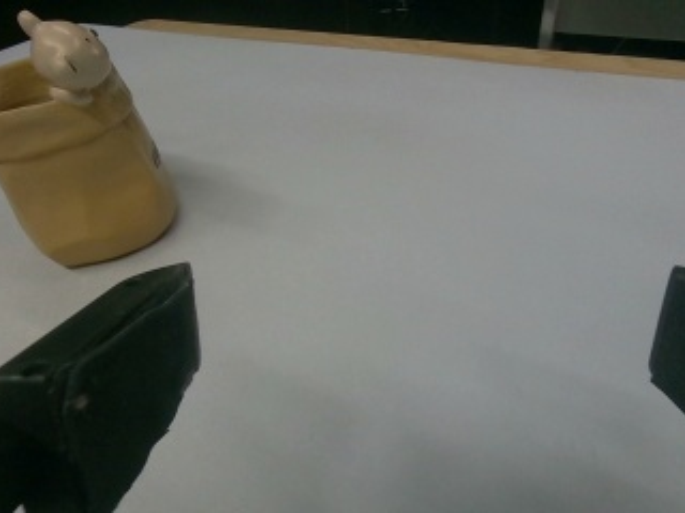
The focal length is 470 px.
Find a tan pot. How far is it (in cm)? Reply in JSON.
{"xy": [69, 154], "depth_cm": 19.4}
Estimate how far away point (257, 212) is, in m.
0.250
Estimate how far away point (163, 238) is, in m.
0.239
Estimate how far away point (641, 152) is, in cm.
26.5
